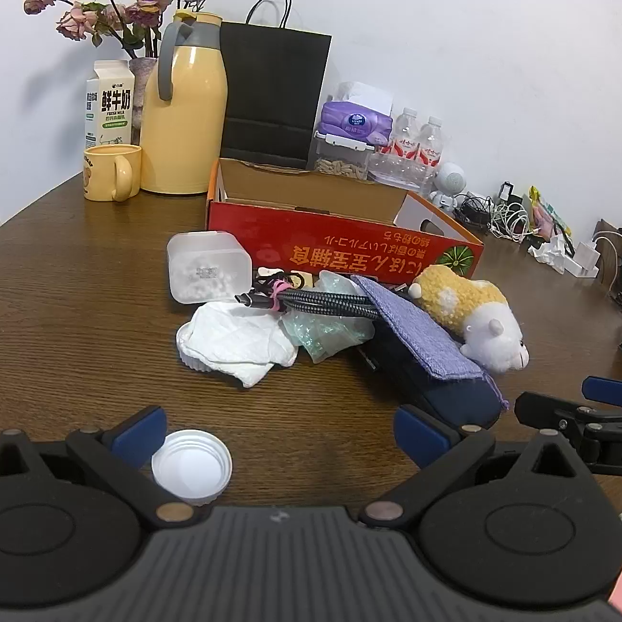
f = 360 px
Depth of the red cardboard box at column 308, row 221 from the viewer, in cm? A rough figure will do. 34
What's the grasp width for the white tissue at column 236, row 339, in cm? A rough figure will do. 8
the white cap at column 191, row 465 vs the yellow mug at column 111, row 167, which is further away yellow mug
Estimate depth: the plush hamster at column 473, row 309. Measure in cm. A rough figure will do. 30
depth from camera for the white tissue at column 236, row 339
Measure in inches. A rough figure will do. 9
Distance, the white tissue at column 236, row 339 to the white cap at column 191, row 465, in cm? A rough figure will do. 9
